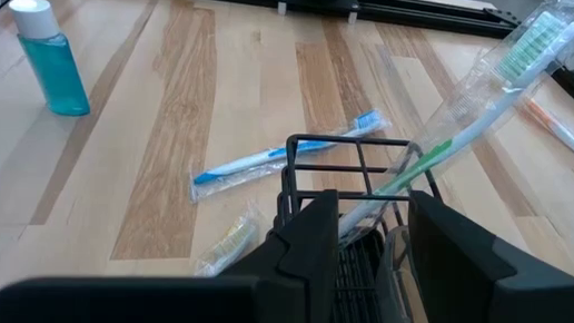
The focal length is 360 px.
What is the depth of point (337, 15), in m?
0.549
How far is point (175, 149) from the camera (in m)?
0.295
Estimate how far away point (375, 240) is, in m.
0.263
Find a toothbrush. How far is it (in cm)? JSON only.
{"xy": [535, 50], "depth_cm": 14.2}
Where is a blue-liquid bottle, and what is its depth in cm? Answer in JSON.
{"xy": [43, 41], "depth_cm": 25.5}
